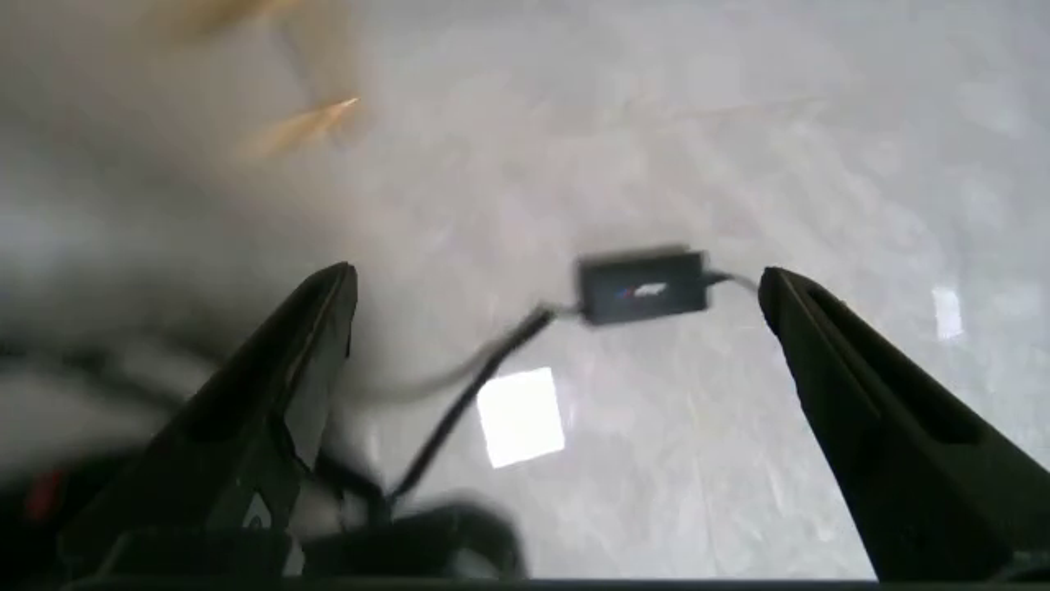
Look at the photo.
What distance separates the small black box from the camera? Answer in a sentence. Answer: The distance between the lens and the small black box is 85.5 cm.
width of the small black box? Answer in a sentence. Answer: The real-world width of the small black box is close to 10.9 cm.
